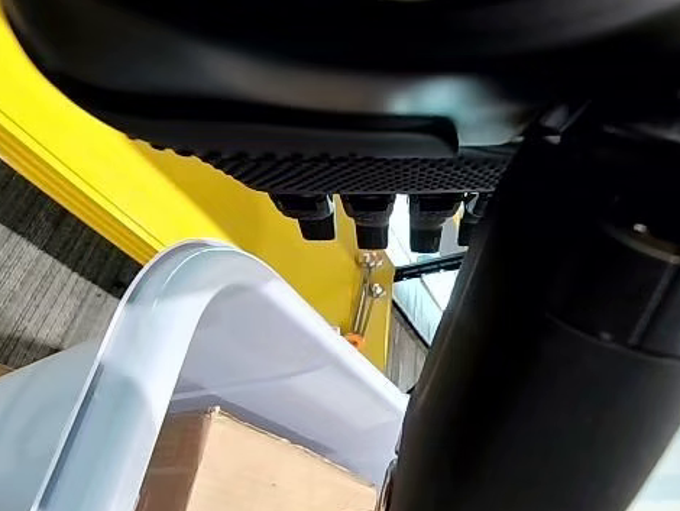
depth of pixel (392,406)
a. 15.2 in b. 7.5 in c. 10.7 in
a
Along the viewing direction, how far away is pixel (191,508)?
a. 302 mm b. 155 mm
a
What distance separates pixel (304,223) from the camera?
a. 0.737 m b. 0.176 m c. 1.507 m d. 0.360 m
b
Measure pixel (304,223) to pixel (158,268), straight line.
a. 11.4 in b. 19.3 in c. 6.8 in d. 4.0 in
d
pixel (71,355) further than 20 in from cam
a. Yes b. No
b
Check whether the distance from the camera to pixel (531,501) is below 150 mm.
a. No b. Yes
b
